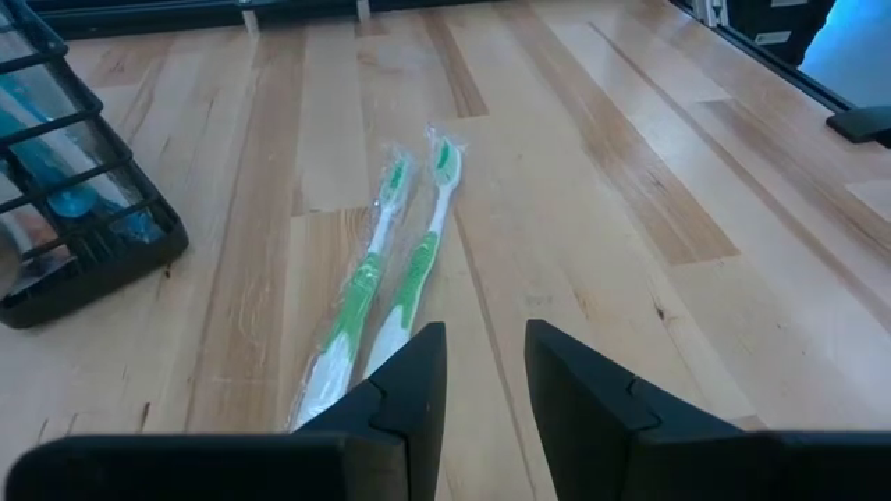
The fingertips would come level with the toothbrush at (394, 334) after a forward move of 6 cm.
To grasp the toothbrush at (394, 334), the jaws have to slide left.
